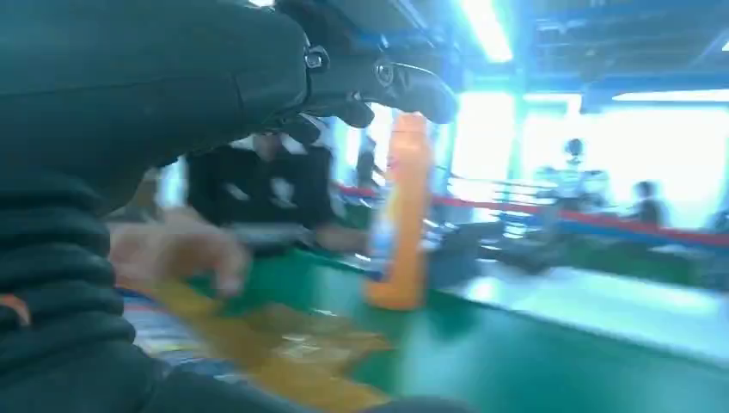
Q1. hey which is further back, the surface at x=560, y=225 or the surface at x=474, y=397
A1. surface at x=560, y=225

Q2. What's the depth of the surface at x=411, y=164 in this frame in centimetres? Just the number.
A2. 45.4

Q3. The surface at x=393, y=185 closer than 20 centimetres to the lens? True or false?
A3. False

